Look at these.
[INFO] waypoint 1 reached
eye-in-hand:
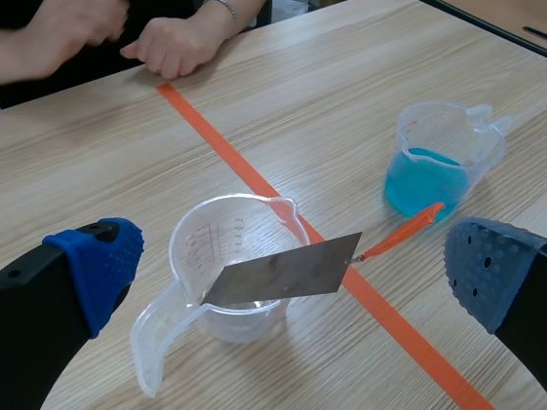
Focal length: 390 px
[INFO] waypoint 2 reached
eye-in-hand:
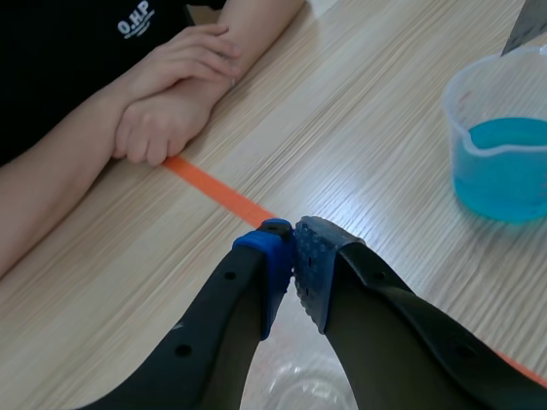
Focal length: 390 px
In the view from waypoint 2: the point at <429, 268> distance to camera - 27.2cm
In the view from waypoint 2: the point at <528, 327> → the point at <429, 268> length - 6.7cm
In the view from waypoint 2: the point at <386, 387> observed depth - 7.6cm
